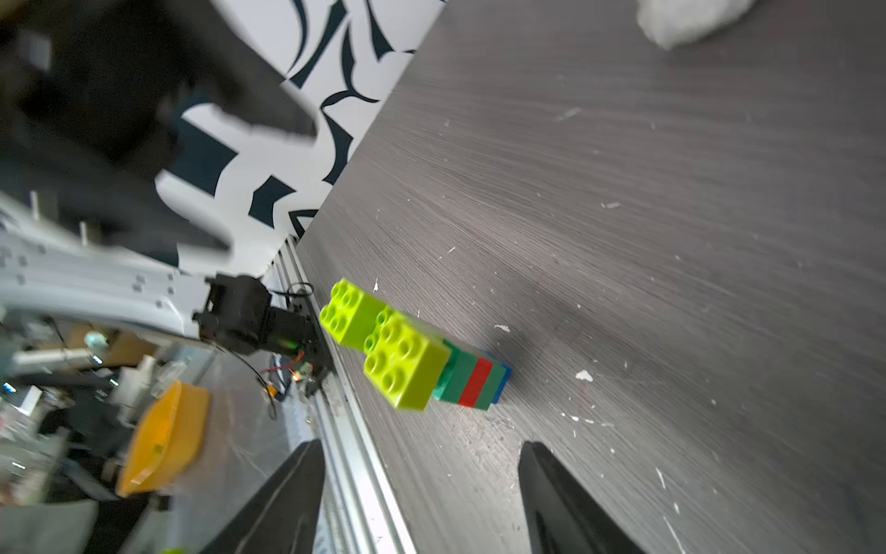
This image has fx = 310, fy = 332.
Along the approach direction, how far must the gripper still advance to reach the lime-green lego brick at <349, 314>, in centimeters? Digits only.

10.1

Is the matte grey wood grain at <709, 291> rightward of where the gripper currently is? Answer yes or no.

Yes

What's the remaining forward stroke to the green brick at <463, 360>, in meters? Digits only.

0.085

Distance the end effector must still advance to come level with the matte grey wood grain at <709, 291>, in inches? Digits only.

4.3

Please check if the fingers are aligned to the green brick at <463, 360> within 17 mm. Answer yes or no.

No

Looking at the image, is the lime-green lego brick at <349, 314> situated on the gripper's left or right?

left

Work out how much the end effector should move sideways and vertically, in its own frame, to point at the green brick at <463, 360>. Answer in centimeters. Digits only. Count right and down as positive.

[2.0, 3.7]

